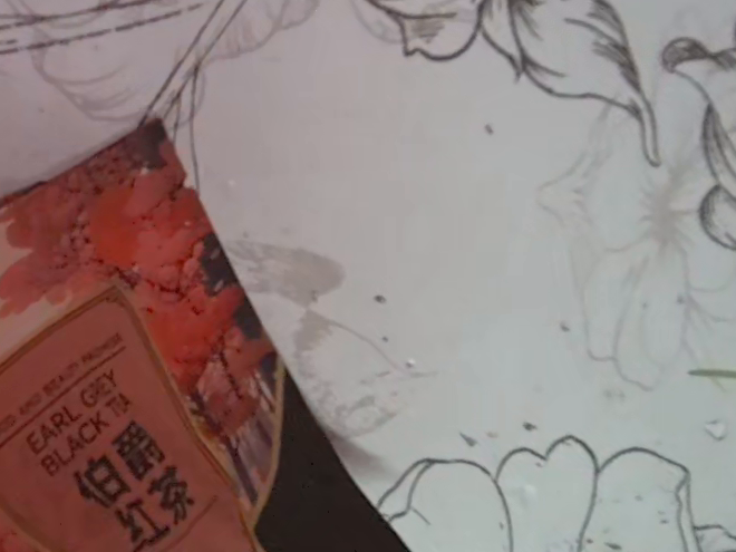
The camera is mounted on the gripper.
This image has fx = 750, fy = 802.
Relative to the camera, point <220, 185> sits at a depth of 13 centimetres.
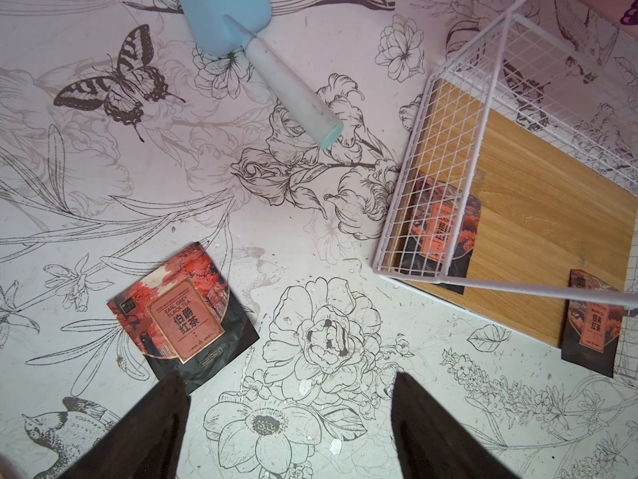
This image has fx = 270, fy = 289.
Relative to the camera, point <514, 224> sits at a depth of 29 centimetres.
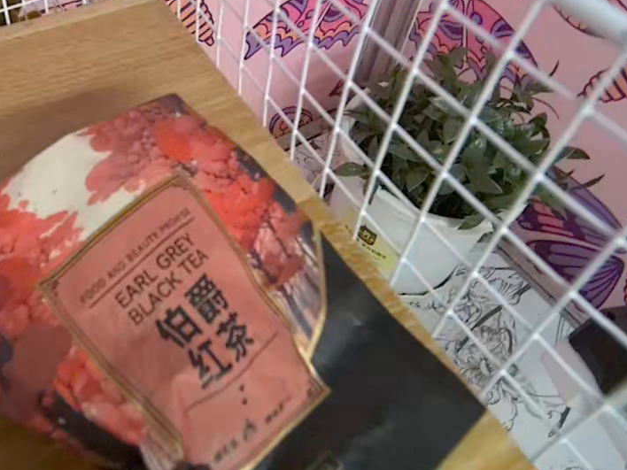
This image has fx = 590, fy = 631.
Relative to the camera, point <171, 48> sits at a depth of 17 centimetres.
